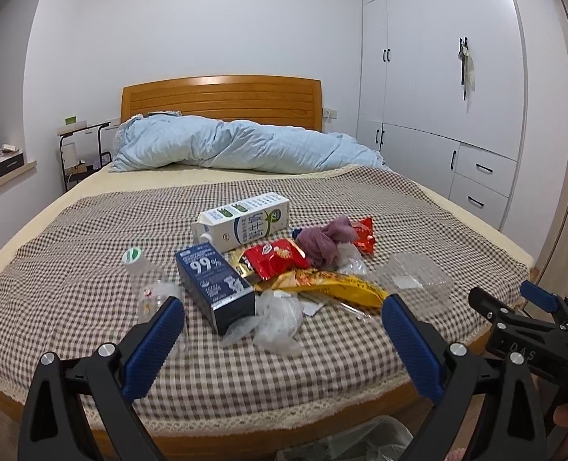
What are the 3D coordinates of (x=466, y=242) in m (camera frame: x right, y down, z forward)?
(0.522, 0.035, 0.562)

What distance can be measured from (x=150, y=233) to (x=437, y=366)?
24.14 inches

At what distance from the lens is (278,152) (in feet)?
3.405

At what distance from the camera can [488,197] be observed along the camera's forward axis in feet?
3.330

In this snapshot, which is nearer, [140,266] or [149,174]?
[140,266]

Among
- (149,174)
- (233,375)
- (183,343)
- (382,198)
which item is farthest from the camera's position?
(149,174)

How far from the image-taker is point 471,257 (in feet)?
1.645

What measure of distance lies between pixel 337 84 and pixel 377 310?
232.4cm

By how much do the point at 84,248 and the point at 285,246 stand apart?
49.3 centimetres

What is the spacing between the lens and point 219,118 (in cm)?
186.6

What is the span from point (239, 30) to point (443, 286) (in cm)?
233.0

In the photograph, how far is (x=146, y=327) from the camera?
0.088m

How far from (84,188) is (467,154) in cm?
208.3

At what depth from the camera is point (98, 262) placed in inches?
16.62

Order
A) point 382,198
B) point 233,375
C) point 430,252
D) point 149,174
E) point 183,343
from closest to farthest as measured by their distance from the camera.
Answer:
point 233,375
point 183,343
point 430,252
point 382,198
point 149,174

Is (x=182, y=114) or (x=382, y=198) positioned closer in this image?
(x=382, y=198)

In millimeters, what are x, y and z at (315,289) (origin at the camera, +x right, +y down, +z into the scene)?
(49, 92, 371)

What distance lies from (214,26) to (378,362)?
243.4cm

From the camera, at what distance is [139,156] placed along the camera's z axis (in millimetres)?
1112

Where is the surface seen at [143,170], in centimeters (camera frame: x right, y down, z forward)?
(-76.7, -32.9, 115.8)

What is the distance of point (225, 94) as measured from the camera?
1.797 m

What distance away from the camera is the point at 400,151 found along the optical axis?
68.43 inches

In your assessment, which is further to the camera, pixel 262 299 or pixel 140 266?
pixel 262 299
